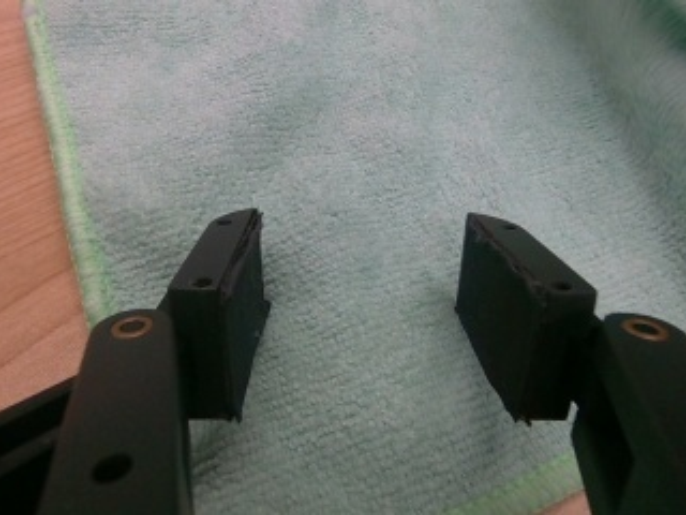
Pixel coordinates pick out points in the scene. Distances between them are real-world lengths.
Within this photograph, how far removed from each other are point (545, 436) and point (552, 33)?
13.5 centimetres

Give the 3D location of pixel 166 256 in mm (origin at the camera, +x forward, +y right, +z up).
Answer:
(100, -38, 0)

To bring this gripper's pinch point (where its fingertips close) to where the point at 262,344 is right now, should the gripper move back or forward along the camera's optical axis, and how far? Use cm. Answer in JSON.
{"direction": "back", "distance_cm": 1.7}

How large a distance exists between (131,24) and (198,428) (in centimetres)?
11.5

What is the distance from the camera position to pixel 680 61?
0.516ft

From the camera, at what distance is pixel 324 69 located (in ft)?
0.432

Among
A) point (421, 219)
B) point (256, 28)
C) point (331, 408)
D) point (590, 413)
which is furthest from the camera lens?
point (256, 28)

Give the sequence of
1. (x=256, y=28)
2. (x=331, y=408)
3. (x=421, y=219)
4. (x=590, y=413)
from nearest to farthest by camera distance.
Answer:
(x=590, y=413) → (x=331, y=408) → (x=421, y=219) → (x=256, y=28)

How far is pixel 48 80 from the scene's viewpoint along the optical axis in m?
0.127

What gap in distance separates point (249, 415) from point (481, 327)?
47mm

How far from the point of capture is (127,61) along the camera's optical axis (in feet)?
0.423

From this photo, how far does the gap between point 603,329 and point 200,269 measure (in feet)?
0.202

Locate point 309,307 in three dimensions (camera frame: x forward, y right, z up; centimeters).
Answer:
(9.9, -0.7, -1.1)

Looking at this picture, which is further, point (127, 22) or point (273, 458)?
point (127, 22)

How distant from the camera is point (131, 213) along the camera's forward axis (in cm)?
10.3

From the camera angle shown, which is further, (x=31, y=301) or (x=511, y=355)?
(x=31, y=301)

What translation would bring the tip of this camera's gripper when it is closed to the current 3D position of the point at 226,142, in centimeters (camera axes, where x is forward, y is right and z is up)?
(0.3, -3.6, 3.1)

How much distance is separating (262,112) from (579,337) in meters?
0.091

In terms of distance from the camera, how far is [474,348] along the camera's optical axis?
0.093 m

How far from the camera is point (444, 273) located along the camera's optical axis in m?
0.107

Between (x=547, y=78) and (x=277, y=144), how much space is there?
0.093 m

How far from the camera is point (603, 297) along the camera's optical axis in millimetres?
110

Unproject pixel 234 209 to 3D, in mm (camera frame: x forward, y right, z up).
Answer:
(107, -25, 11)

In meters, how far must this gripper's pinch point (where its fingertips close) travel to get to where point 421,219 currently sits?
0.016

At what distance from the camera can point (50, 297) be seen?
10.3 cm

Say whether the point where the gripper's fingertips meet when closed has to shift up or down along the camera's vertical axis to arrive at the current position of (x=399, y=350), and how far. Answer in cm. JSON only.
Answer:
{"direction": "down", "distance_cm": 1.7}

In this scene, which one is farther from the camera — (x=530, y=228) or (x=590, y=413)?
(x=530, y=228)
